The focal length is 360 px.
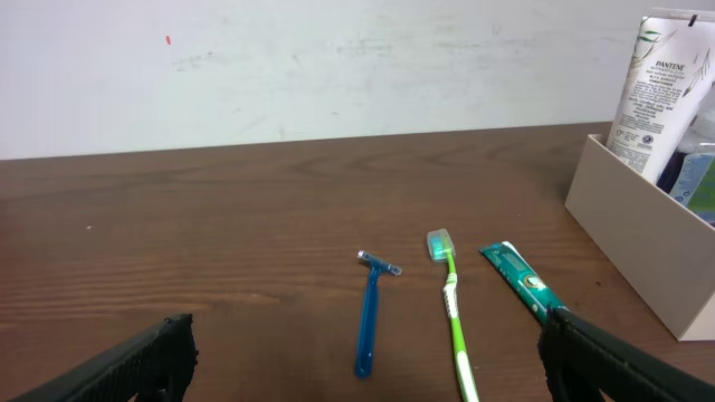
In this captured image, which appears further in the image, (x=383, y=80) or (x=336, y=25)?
(x=383, y=80)

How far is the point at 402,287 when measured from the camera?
333mm

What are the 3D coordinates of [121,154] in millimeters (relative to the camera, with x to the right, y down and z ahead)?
(-389, -77, 585)

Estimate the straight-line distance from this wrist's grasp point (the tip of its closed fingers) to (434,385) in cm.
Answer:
19.3

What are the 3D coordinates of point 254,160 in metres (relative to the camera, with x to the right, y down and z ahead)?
(-0.163, -0.064, 0.558)

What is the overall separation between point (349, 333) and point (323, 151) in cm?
34.5

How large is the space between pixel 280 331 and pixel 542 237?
28.4 cm

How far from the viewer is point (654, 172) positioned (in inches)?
13.27

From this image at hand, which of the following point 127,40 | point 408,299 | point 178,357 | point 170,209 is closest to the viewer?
point 178,357

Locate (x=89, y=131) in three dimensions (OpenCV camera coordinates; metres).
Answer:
(-0.428, -0.112, 0.568)

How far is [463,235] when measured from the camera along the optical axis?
394 mm

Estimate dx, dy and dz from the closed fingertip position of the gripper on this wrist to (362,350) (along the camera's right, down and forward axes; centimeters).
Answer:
(0.3, 7.8, 17.8)

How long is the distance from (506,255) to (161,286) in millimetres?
329

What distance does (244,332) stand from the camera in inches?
11.65

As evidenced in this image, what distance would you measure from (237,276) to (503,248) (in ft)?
0.856

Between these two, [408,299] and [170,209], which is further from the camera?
[170,209]

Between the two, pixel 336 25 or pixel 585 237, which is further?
pixel 336 25

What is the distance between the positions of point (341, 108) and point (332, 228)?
25.3 cm

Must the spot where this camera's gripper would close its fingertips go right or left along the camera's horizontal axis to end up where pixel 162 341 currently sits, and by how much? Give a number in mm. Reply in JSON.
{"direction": "left", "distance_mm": 45}

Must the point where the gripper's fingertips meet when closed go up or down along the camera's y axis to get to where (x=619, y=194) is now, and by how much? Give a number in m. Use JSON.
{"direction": "up", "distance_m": 0.040}

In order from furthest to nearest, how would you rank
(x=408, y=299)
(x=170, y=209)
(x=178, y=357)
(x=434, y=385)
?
1. (x=170, y=209)
2. (x=408, y=299)
3. (x=434, y=385)
4. (x=178, y=357)

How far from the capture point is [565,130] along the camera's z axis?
2.064 feet

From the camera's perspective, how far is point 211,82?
0.544 meters

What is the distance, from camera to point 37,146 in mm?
574

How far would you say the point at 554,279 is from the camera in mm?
335

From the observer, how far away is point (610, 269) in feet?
1.129

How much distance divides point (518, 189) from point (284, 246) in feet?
0.998
